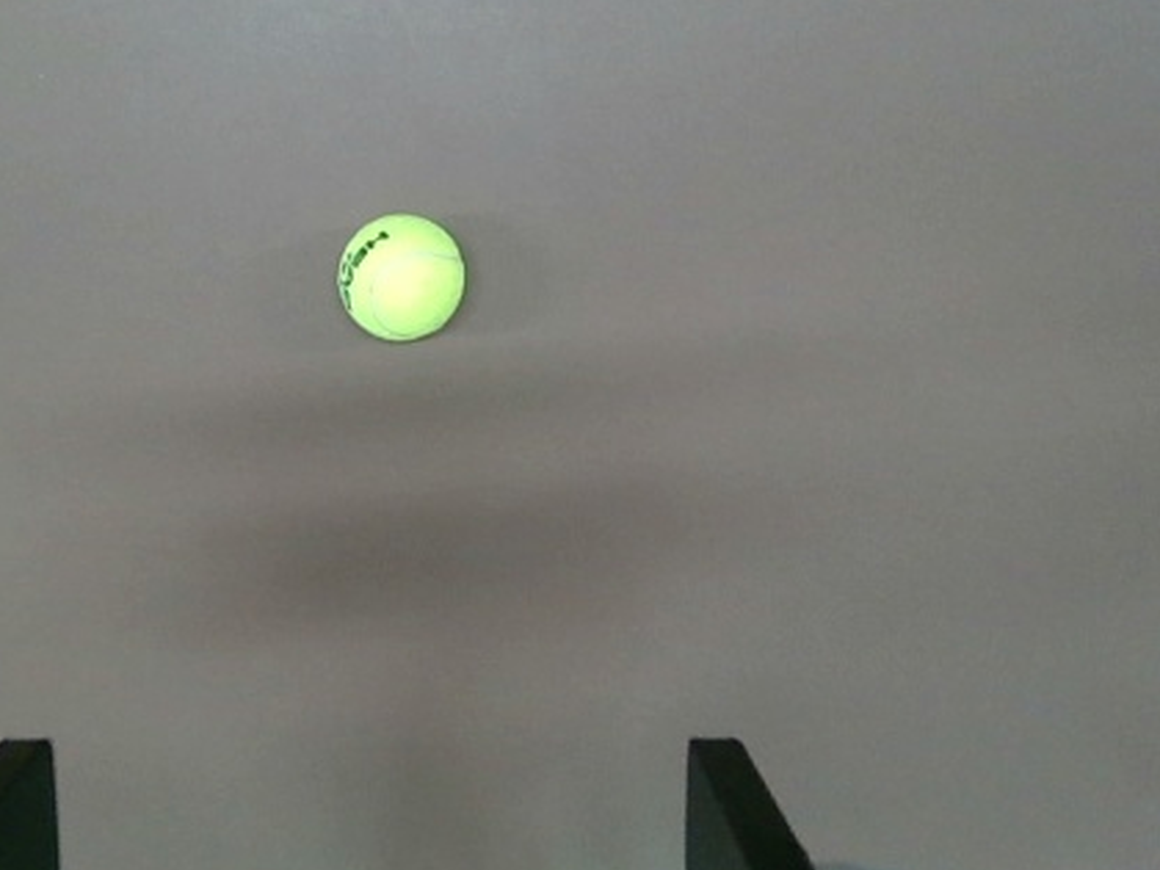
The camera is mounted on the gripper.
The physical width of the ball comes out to 0.06m.
